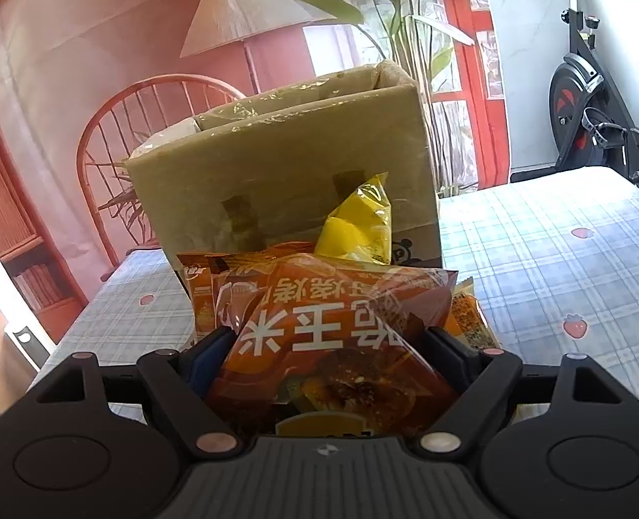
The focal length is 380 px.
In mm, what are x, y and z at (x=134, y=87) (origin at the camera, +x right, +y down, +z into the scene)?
(-344, -313, 594)

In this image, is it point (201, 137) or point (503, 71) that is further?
point (503, 71)

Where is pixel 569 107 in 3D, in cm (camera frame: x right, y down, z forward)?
(98.1, -58.0, 117.4)

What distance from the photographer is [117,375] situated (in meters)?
0.08

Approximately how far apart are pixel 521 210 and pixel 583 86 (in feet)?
3.32

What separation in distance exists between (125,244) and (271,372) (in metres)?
0.77

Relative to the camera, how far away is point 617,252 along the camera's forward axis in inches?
13.55

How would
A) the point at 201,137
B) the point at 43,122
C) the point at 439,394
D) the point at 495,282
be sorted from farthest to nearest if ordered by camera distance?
the point at 43,122 → the point at 495,282 → the point at 201,137 → the point at 439,394

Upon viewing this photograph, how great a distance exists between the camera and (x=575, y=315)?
0.30 metres

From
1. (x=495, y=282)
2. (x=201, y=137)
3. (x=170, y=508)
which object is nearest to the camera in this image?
(x=170, y=508)

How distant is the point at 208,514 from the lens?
41 mm

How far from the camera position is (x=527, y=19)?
1.26m

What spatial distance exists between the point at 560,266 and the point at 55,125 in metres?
0.87

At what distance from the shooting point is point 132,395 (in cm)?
8.3

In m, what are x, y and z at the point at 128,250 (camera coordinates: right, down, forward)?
(-0.416, -0.016, 0.763)

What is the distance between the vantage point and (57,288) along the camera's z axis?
29.85 inches

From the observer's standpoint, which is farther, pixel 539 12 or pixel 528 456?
pixel 539 12

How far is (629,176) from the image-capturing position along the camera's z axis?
0.83 metres

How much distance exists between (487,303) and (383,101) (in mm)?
221

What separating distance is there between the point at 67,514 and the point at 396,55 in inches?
29.41

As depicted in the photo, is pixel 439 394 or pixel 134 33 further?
pixel 134 33

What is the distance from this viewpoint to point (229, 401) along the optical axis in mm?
105

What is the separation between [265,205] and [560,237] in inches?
13.75
